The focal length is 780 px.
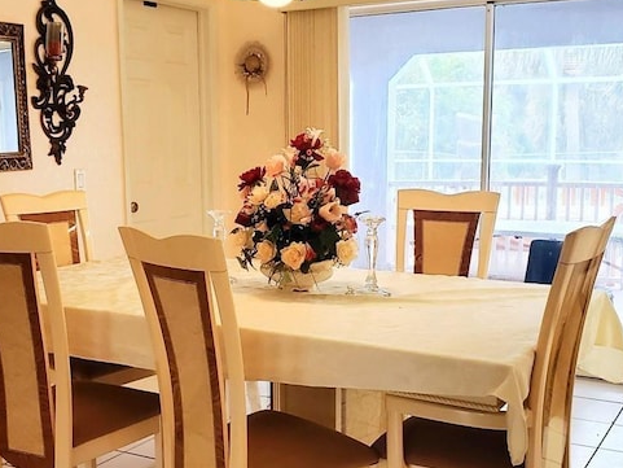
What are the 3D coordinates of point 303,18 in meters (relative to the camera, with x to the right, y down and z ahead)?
(-0.05, -1.27, 4.64)

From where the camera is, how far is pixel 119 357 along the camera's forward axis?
2253 millimetres

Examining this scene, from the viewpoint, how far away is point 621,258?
14.2 feet

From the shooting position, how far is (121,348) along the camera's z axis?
2243 millimetres

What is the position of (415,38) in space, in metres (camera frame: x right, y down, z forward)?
(0.60, -1.14, 4.61)

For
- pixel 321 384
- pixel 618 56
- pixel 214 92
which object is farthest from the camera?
pixel 214 92

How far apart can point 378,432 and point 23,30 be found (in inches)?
96.6

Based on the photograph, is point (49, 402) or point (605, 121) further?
point (605, 121)

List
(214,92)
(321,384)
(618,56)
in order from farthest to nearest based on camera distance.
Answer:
(214,92)
(618,56)
(321,384)

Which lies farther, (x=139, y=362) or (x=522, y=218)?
(x=522, y=218)

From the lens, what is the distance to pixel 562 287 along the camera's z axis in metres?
1.91

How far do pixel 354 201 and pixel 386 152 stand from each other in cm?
243

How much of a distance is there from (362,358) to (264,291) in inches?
27.5

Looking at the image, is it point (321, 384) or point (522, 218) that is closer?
point (321, 384)

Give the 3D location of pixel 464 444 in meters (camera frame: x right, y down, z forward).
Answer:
(0.41, 0.56, 2.10)

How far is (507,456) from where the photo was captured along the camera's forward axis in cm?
202

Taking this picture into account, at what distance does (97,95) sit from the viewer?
4032 millimetres

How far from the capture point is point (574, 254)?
6.24ft

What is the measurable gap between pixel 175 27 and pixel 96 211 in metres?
1.30

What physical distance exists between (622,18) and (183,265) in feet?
10.5

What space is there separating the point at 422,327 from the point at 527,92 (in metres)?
2.64

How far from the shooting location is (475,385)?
6.00ft

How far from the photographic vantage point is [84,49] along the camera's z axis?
3.94 metres
